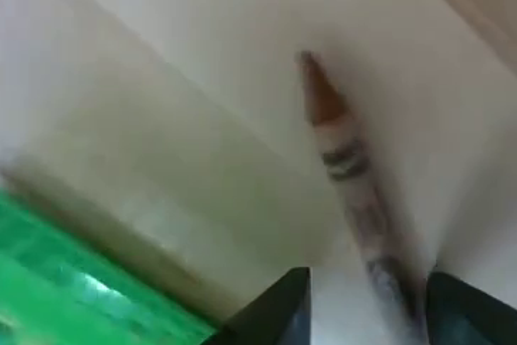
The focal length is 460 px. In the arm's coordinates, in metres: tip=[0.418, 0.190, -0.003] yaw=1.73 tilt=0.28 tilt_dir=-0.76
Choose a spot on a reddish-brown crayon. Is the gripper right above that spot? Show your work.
Reddish-brown crayon: pixel (350, 192)
Going straight down, the gripper lands at: (370, 288)
Error right in the image ≈ -0.005 m
Error up in the image ≈ 0.026 m
Image right, in the arm's axes = (cos(yaw), sin(yaw)) = (cos(1.73), sin(1.73)) = (-0.159, 0.987)
Image up, in the arm's axes = (-sin(yaw), cos(yaw)) = (-0.987, -0.159)
Move = error right × image right + error up × image up = -0.005 × (-0.159, 0.987) + 0.026 × (-0.987, -0.159) = (-0.025, -0.009) m
New position = tip + move = (0.418, 0.190) + (-0.025, -0.009) = (0.393, 0.181) m
Length of the move = √((-0.025)² + (-0.009)²) = 0.027 m
Lined up (within 0.02 m)? 0.027 ≥ 0.02, so no
